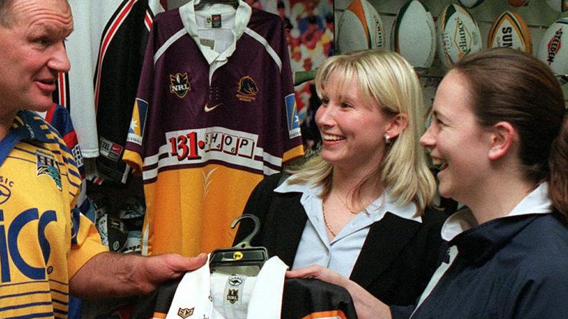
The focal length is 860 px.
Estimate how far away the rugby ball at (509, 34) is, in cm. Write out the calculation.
Edge pixels: (486, 41), (532, 41)
Real size ≈ 23.6 cm
Size in pixels = 532 - 486 = 46 px
Depth = focal length · real size / size in pixels = 860 · 23.6 / 46 = 441.2 cm
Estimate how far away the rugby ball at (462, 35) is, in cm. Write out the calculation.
Edge pixels: (449, 4), (448, 68)
Real size ≈ 31.8 cm
Size in pixels = √((449 - 448)² + (68 - 4)²) = 64 px
Depth = focal length · real size / size in pixels = 860 · 31.8 / 64 = 427.3 cm
